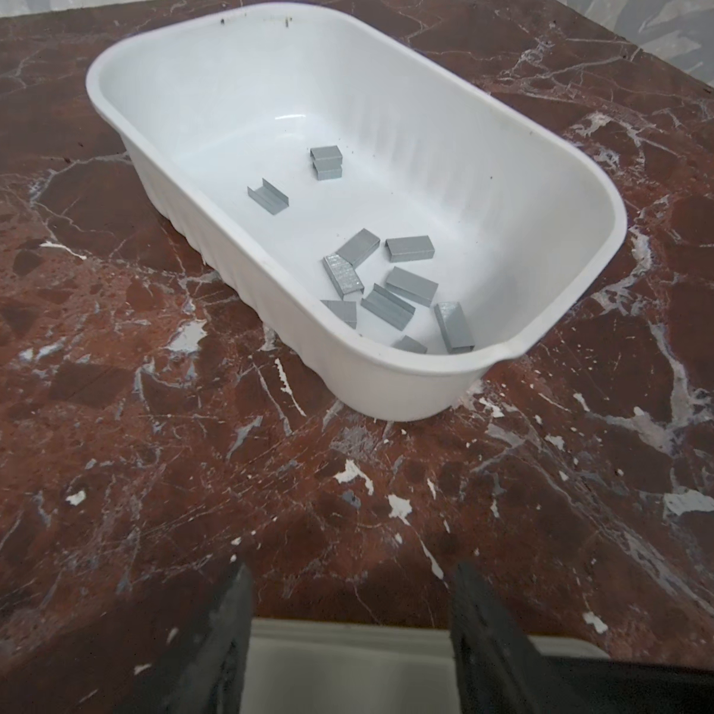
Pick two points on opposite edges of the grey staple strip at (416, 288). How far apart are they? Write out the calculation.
True size ~ 2.7 cm
Endpoints: (387, 276), (433, 295)
Size in the image = sqrt((433 - 387)**2 + (295 - 276)**2) = 50 px
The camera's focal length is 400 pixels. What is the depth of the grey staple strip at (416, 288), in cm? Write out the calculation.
Depth = focal length * true size / size in the image = 400 * 2.7 / 50 = 21.6 cm
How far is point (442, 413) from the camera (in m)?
0.190
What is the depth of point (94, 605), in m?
0.138
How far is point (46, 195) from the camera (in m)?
0.239
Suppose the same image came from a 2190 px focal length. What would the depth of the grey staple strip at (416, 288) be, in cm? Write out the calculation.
Depth = focal length * true size / size in the image = 2190 * 2.7 / 50 = 118.3 cm
